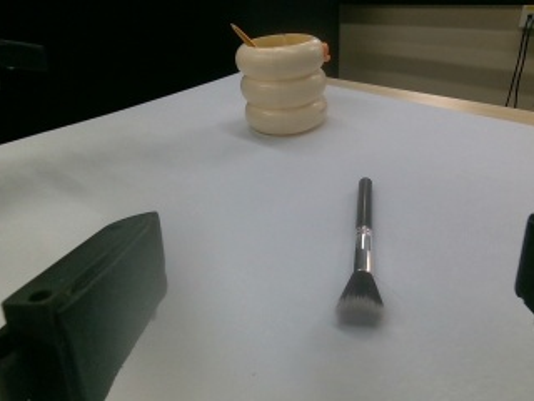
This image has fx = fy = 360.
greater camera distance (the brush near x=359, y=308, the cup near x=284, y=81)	the cup
